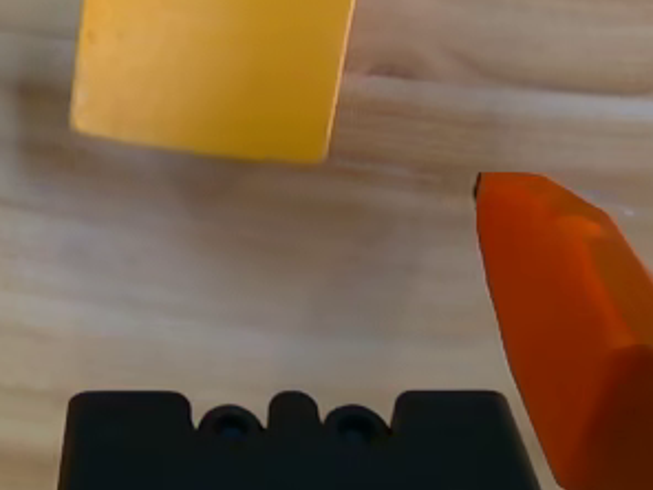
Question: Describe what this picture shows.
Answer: A yellow block sits at the top of a light wood-grain surface, with a tapered orange object at the right and a black notched part along the bottom edge.

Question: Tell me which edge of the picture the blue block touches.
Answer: The block isn't blue but yellow, and it touches the top edge of the picture.

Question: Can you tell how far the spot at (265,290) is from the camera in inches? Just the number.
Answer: 7.2

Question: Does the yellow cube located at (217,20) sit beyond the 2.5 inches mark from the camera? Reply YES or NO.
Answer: YES

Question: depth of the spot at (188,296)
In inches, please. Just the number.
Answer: 7.1

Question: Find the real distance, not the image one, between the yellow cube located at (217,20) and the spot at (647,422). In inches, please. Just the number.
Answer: 3.0

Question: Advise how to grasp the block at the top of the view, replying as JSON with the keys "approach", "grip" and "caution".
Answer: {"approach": "move so the whole block is in view, then line up with two opposite sides", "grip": "close evenly on the flat sides with moderate force", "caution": "confirm the hidden part of the block is clear before closing"}

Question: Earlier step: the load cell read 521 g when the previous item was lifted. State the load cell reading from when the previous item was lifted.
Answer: The load cell read 521 g.

